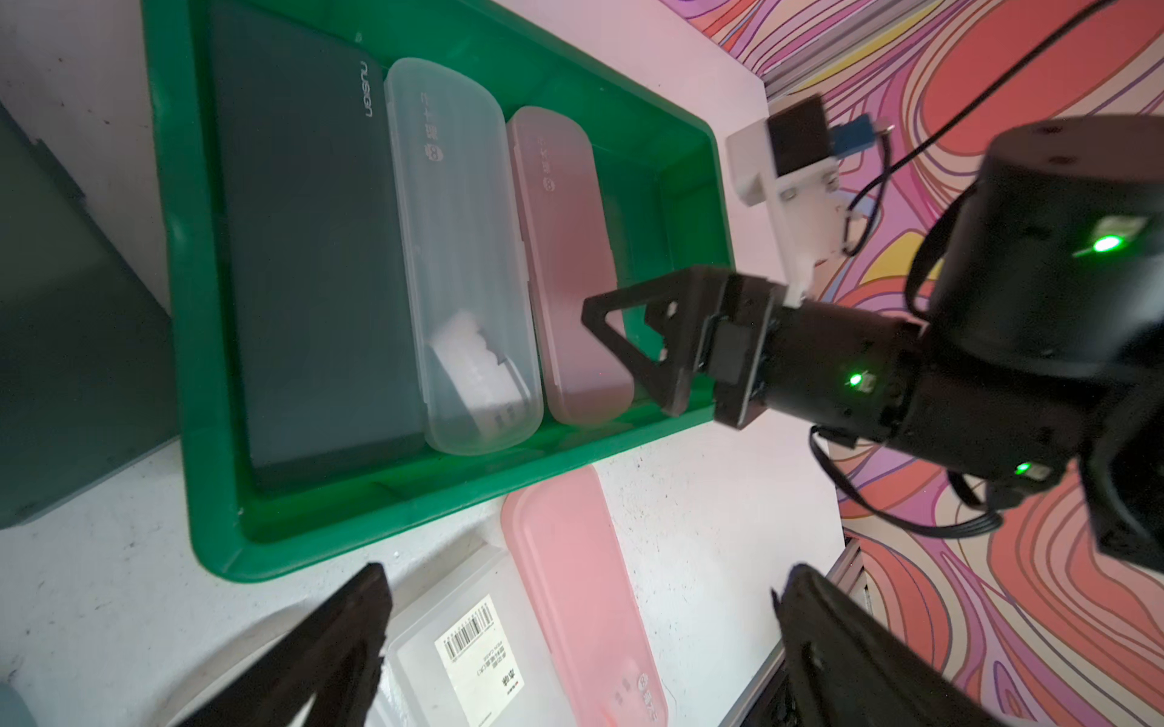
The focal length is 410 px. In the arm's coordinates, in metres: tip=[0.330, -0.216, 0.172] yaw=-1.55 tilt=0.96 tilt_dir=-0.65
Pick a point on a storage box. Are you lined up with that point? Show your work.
Storage box: at (377, 515)
Where the gripper would land if lowered vertically: (426, 531)
Gap right in the image ≈ -0.019 m
Gap up in the image ≈ 0.007 m
Image right, in the arm's axes = (cos(yaw), sin(yaw)) = (cos(-1.55), sin(-1.55)) = (0.021, -1.000)
Image up, in the arm's axes = (-sin(yaw), cos(yaw)) = (1.000, 0.021)
Move = gap right · image right + gap up · image up = -0.019 · (0.021, -1.000) + 0.007 · (1.000, 0.021) = (0.007, 0.019) m
Target = tip + move = (0.330, -0.216) + (0.007, 0.019) = (0.337, -0.197) m
Distance to move = √(0.007² + 0.019²) = 0.02025 m
Lined up (within 0.02 m)? 0.02025 ≥ 0.02, so no
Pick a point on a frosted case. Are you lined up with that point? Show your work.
Frosted case: at (434, 591)
Where the gripper would land if lowered vertically: (426, 531)
Gap right in the image ≈ 0.030 m
Gap up in the image ≈ -0.039 m
Image right, in the arm's axes = (cos(yaw), sin(yaw)) = (cos(-1.55), sin(-1.55)) = (0.021, -1.000)
Image up, in the arm's axes = (-sin(yaw), cos(yaw)) = (1.000, 0.021)
Move = gap right · image right + gap up · image up = 0.030 · (0.021, -1.000) + (-0.039) · (1.000, 0.021) = (-0.038, -0.031) m
Target = tip + move = (0.330, -0.216) + (-0.038, -0.031) = (0.292, -0.247) m
Distance to move = √((-0.038)² + (-0.031)²) = 0.049 m
Lined up (within 0.02 m)? 0.049 ≥ 0.02, so no
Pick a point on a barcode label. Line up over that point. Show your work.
Barcode label: at (465, 635)
Where the gripper would land if lowered vertically: (426, 531)
Gap right in the image ≈ 0.041 m
Gap up in the image ≈ -0.056 m
Image right, in the arm's axes = (cos(yaw), sin(yaw)) = (cos(-1.55), sin(-1.55)) = (0.021, -1.000)
Image up, in the arm's axes = (-sin(yaw), cos(yaw)) = (1.000, 0.021)
Move = gap right · image right + gap up · image up = 0.041 · (0.021, -1.000) + (-0.056) · (1.000, 0.021) = (-0.055, -0.042) m
Target = tip + move = (0.330, -0.216) + (-0.055, -0.042) = (0.275, -0.258) m
Distance to move = √((-0.055)² + (-0.042)²) = 0.069 m
Lined up already (within 0.02 m)? 0.069 ≥ 0.02, so no
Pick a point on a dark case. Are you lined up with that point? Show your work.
Dark case: at (302, 252)
Where the gripper would land if lowered vertically: (426, 531)
Gap right in the image ≈ -0.052 m
Gap up in the image ≈ 0.110 m
Image right, in the arm's axes = (cos(yaw), sin(yaw)) = (cos(-1.55), sin(-1.55)) = (0.021, -1.000)
Image up, in the arm's axes = (-sin(yaw), cos(yaw)) = (1.000, 0.021)
Move = gap right · image right + gap up · image up = -0.052 · (0.021, -1.000) + 0.110 · (1.000, 0.021) = (0.109, 0.054) m
Target = tip + move = (0.330, -0.216) + (0.109, 0.054) = (0.439, -0.162) m
Distance to move = √(0.109² + 0.054²) = 0.122 m
Lined up (within 0.02 m)? 0.122 ≥ 0.02, so no
